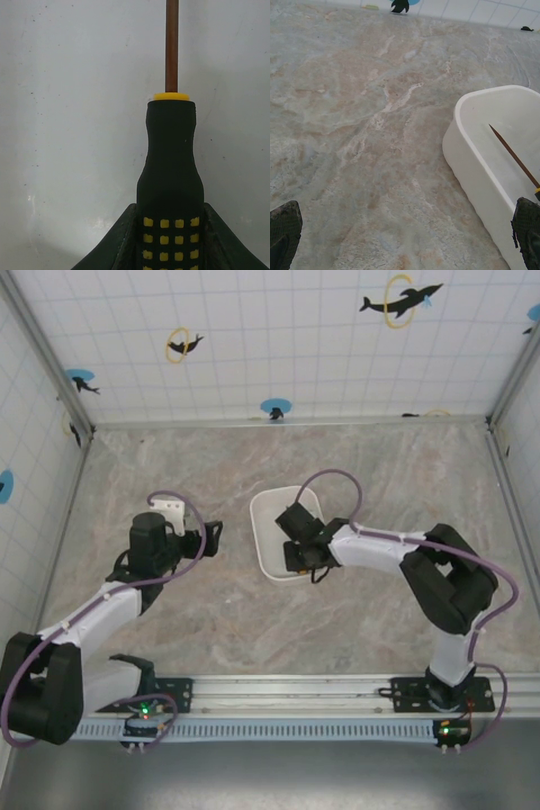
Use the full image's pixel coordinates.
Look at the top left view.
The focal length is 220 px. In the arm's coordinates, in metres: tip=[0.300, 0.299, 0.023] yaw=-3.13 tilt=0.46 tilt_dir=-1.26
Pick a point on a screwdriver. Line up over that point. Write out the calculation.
Screwdriver: pixel (170, 163)
Going straight down, the gripper lands at: (169, 215)
Offset right in the image: about 0.003 m
Offset up in the image: about 0.026 m
Image right, in the arm's axes = (cos(yaw), sin(yaw)) = (cos(-3.13), sin(-3.13)) = (-1.000, -0.012)
Image up, in the arm's axes = (-sin(yaw), cos(yaw)) = (0.012, -1.000)
Move = offset right * image right + offset up * image up = 0.003 * (-1.000, -0.012) + 0.026 * (0.012, -1.000) = (-0.003, -0.026) m
Goal = tip + move = (0.300, 0.299) + (-0.003, -0.026) = (0.297, 0.273) m
Length of the move = sqrt((-0.003)^2 + (-0.026)^2) = 0.026 m
Lined up before the move (within 0.02 m)? 0.026 >= 0.02, so no
